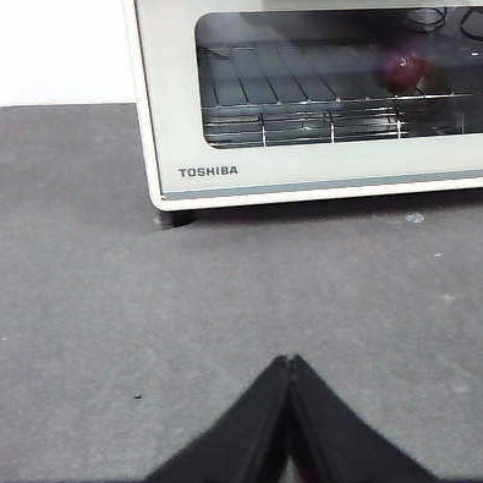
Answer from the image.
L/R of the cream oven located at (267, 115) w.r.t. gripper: left
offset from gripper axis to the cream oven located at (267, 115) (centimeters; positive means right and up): (-2, 3)
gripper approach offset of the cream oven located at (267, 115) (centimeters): 29
